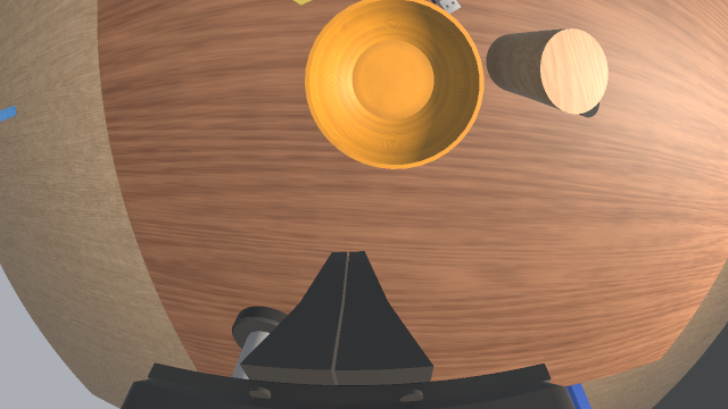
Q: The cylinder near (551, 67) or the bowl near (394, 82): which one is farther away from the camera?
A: The bowl.
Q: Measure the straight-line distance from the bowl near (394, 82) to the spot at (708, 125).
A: About 38.3 cm.
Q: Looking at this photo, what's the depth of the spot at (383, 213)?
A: About 26.8 cm.
